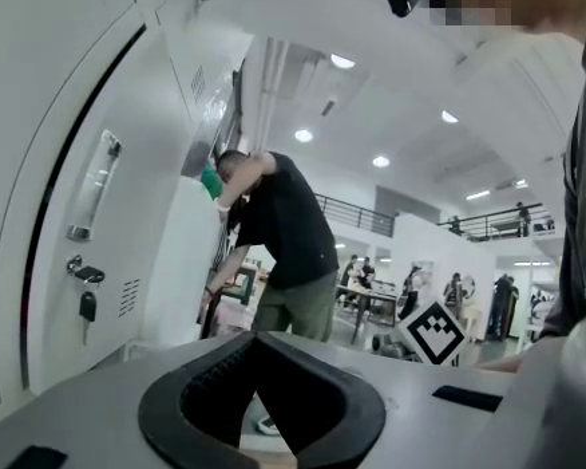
Where along the depth axis is the surface at <305, 101>, counting from the camera?
A: 2.3 m
B: 1.2 m
C: 4.5 m

C

Let me know the depth of the surface at <296, 99>.
A: 1.2 m
B: 4.5 m
C: 2.3 m

B

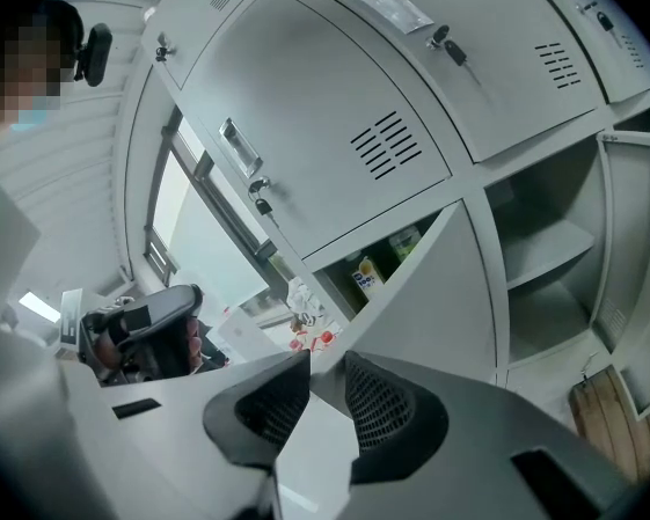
Where along the depth axis is the surface at <183, 181>, counting from the camera?
A: 1.4 m
B: 2.7 m

A

Let me know the depth of the surface at <196, 196>.
A: 0.4 m
B: 0.2 m
C: 0.7 m
D: 1.4 m

D

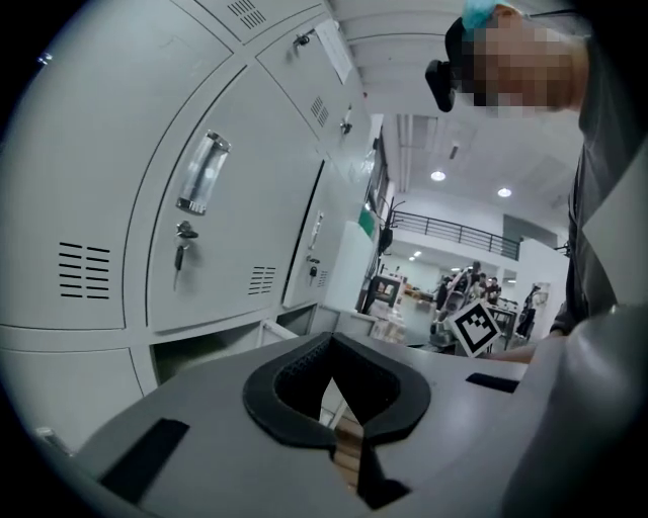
Where along the depth axis is the surface at <406, 206>, counting from the camera?
A: 2.8 m
B: 5.6 m

B

Let me know the depth of the surface at <438, 161>.
A: 0.9 m
B: 3.8 m
C: 7.7 m
D: 1.9 m

B

